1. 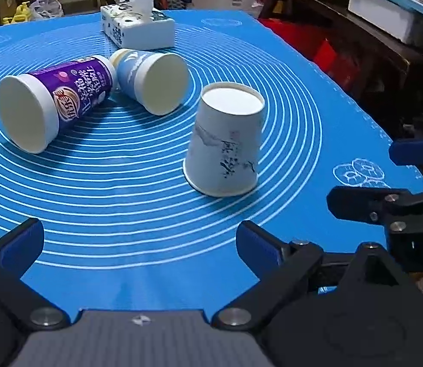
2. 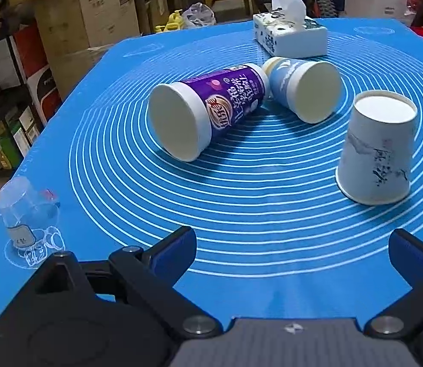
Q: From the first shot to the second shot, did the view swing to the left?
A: yes
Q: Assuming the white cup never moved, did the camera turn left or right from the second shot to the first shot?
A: right
